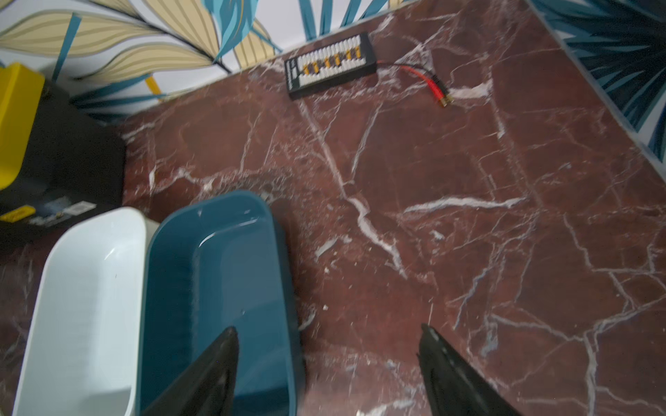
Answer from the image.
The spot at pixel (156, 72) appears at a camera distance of 44.7 centimetres.
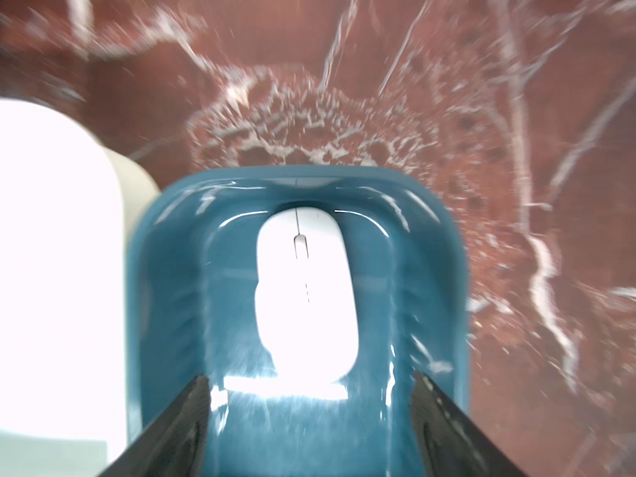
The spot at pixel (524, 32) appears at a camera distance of 19.0 centimetres.
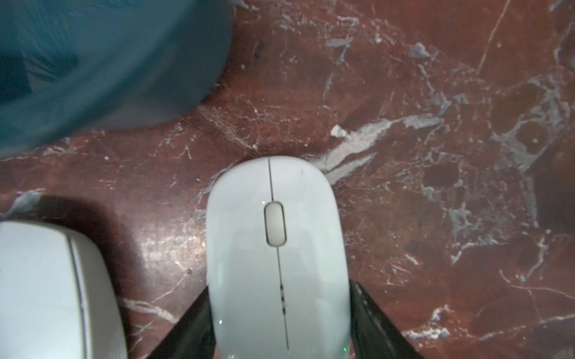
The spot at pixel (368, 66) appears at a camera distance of 10.0 centimetres.
